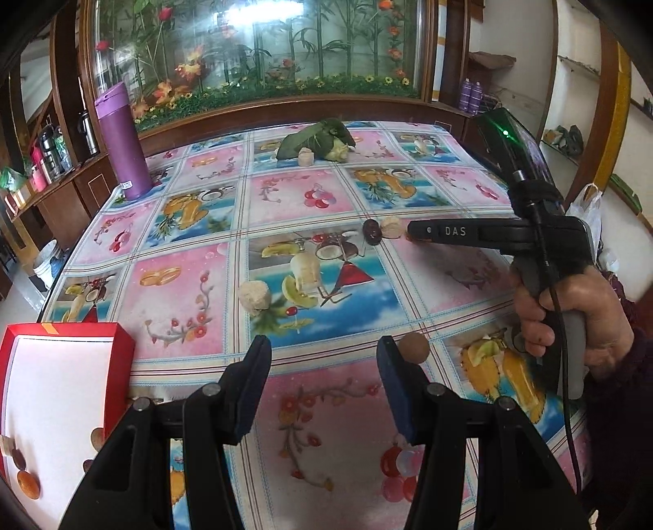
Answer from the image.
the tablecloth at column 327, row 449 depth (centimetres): 13
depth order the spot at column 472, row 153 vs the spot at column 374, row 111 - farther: spot at column 374, row 111
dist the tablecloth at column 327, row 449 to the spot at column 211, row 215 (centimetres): 28
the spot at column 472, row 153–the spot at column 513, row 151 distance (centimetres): 46
